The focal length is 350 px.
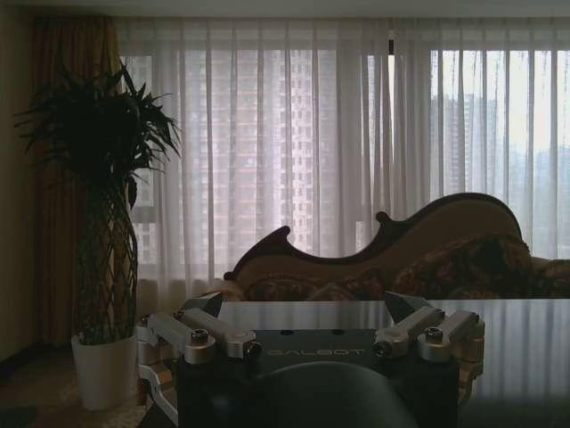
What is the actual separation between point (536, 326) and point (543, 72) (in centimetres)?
278.8

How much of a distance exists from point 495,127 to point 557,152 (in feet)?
1.63

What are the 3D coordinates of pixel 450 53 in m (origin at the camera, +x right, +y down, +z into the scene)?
(1.203, -1.215, 2.549)

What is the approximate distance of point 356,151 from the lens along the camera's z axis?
2.53 meters

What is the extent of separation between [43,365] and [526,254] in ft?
9.39

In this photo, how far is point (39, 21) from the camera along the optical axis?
2313mm

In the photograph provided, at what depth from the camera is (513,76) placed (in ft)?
8.37

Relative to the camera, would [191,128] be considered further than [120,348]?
Yes

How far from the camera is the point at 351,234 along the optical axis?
2543 mm

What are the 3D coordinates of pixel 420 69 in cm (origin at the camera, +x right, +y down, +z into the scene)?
(98.6, -108.9, 255.0)

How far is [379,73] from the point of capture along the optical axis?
253.3 cm

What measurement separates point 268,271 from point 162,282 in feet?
3.50

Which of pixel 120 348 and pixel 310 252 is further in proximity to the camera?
pixel 310 252

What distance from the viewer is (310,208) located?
2.53 m

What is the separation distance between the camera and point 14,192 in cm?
219.5

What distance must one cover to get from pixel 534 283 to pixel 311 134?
5.285 ft

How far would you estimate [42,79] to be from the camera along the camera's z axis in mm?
2296

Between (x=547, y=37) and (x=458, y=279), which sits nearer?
(x=458, y=279)

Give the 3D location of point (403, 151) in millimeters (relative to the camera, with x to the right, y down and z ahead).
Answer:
(860, -494, 2553)

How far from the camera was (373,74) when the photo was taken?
2533mm

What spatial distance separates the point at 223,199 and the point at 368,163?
1.08 m
